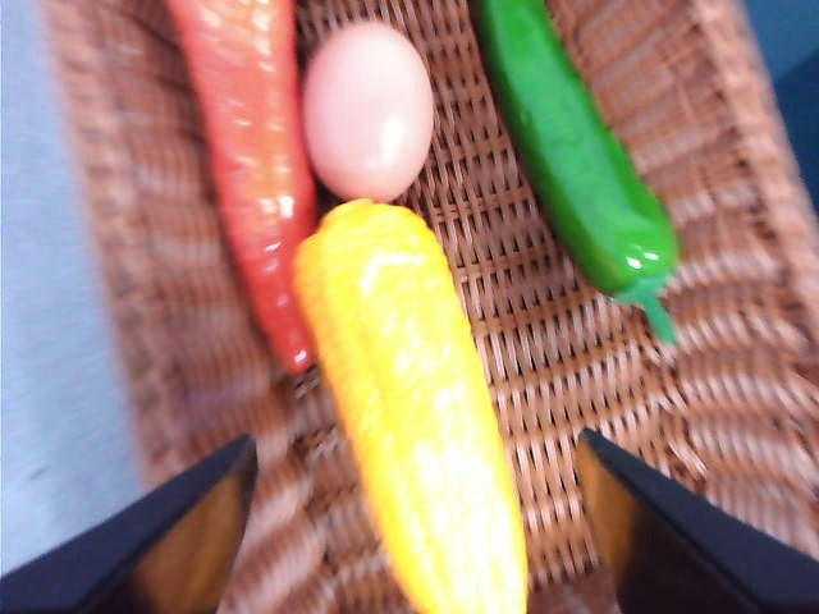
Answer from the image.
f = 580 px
> Which direction and how far sideways to align the fingertips with the ridged orange-yellow corn at column 399, row 361, in centimetres?
From here, 0.6 centimetres to the left.
> how much do i slide the jaws over and up or down so they're lined up on the green pod at column 604, row 211
Report lengths in centimetres.
Shift it 5.9 centimetres to the right and 3.4 centimetres up.
> Checking alignment with the brown wicker basket at column 718, row 408: does the arm go left or right?
Looks like right.
> After going 3 centimetres forward, am I still short of the brown wicker basket at column 718, row 408?
Yep
